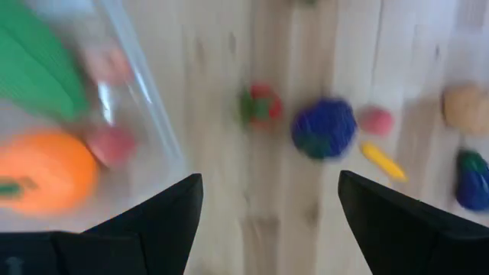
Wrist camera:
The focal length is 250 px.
In a top-to-bottom list of what's in the photo, would the small round pink fruit at x=377, y=118 be placed ahead of the orange fruit at x=48, y=164?
A. yes
B. no
A. yes
Adding atmospheric haze in post, where far objects fade toward gray, which of the small round pink fruit at x=377, y=118 or the orange fruit at x=48, y=164 would fade more toward gray?
A. the small round pink fruit
B. the orange fruit
A. the small round pink fruit
Suppose a coordinate system puts the small round pink fruit at x=377, y=118 at a lower x than the orange fruit at x=48, y=164. Toward which image side, right or left, does x increase?
A. right
B. left
B. left
If a level laser beam moves downward across the image from its top, which of the small round pink fruit at x=377, y=118 or the orange fruit at x=48, y=164 does it cross first?
A. the small round pink fruit
B. the orange fruit
A. the small round pink fruit
If this image were shown on a transparent display and viewed from its front, is the small round pink fruit at x=377, y=118 to the left or right of the orange fruit at x=48, y=164?
A. right
B. left
A. right
Suppose we store range-from-camera for the orange fruit at x=48, y=164 and the small round pink fruit at x=377, y=118. Which gets the minimum of the two ranges, the small round pink fruit at x=377, y=118 or the orange fruit at x=48, y=164?
A. the orange fruit
B. the small round pink fruit
A. the orange fruit
